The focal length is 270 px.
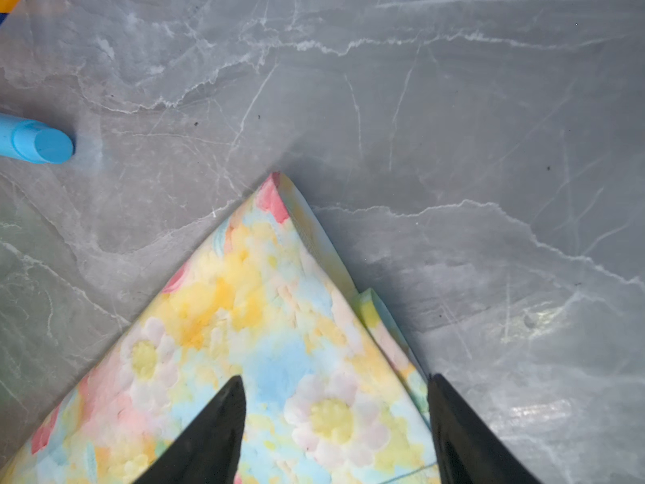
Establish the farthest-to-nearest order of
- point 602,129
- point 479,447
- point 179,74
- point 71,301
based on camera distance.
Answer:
1. point 71,301
2. point 179,74
3. point 602,129
4. point 479,447

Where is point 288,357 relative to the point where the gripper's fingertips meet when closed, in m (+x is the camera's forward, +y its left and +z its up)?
(0.057, 0.022, -0.012)

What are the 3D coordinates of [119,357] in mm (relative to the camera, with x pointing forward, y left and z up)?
(188, 133, -71)

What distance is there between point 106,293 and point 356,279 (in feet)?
0.678

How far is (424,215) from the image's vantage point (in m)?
0.137

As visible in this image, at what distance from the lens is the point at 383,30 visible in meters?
0.139

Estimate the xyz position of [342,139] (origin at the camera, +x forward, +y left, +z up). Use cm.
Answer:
(15.0, -1.1, 5.4)

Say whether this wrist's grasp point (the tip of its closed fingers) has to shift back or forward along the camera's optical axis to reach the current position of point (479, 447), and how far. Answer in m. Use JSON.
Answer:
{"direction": "back", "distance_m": 0.033}

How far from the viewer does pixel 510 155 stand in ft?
0.398

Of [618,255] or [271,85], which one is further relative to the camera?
[271,85]

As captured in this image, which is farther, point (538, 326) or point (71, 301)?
point (71, 301)

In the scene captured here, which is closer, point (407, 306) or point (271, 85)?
point (407, 306)

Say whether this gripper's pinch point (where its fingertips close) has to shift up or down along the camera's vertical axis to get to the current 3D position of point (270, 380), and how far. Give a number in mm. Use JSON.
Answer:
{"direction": "down", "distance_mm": 23}

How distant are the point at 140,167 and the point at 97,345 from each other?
0.143 m

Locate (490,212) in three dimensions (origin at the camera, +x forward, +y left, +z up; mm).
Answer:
(126, -81, 13)

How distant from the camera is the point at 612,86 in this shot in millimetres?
106

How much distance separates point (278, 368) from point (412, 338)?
0.075m

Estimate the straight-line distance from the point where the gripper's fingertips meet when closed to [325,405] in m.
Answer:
0.061

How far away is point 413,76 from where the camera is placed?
135 millimetres

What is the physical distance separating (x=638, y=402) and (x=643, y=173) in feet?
0.295

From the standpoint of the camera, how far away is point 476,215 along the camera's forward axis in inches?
5.04

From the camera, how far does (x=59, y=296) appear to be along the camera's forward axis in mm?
250

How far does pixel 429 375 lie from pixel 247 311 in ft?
0.343

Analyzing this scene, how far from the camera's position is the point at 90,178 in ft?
0.749

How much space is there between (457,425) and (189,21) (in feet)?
0.820

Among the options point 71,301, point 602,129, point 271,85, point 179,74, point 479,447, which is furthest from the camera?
point 71,301

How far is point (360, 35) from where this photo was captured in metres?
0.143
